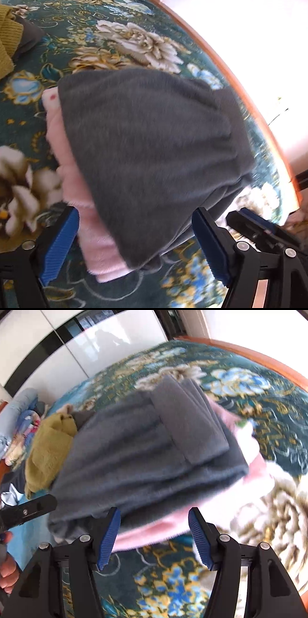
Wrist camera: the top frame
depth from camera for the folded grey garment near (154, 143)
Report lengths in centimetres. ~14.9 centimetres
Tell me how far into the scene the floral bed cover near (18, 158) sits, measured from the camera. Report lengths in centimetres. ~17.7 centimetres
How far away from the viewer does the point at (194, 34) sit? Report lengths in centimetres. ~80.8 centimetres
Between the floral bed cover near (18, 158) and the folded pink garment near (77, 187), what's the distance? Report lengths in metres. ~0.104 metres
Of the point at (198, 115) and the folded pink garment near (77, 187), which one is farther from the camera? the point at (198, 115)
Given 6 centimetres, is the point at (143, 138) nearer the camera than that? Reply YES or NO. NO
